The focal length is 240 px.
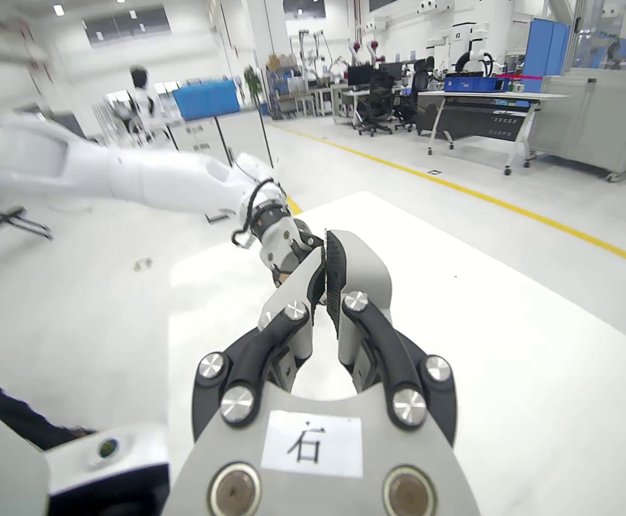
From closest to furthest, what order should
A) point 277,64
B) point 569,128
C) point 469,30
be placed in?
point 569,128 → point 469,30 → point 277,64

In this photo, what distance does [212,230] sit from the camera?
2.20 metres

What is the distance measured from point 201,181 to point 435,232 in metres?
0.48

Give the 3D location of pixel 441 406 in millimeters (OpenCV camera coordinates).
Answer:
(34, 45, 63)

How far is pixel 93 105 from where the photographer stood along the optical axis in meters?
4.64

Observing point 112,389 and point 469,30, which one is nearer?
point 112,389

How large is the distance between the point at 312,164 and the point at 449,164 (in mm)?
1907

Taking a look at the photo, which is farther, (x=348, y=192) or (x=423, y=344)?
(x=348, y=192)

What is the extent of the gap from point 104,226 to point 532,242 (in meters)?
4.48

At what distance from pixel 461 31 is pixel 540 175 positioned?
263.0 cm

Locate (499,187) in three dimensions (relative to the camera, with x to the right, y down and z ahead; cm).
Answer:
(172.6, -56.5, 218.6)

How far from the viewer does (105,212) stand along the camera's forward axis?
3.26 meters

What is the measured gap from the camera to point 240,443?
5.5 centimetres

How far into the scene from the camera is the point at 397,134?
14.484ft

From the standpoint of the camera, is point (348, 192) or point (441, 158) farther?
point (441, 158)

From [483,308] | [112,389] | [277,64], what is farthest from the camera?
[277,64]

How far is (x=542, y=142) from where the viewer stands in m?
2.47

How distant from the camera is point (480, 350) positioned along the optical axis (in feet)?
1.01

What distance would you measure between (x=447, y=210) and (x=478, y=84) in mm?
1631

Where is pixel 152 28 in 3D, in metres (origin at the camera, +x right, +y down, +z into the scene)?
(-3.769, -4.874, 4.595)

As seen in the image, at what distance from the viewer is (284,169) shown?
365.9 centimetres

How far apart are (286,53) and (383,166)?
441.7 centimetres

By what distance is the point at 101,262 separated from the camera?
6.911 ft
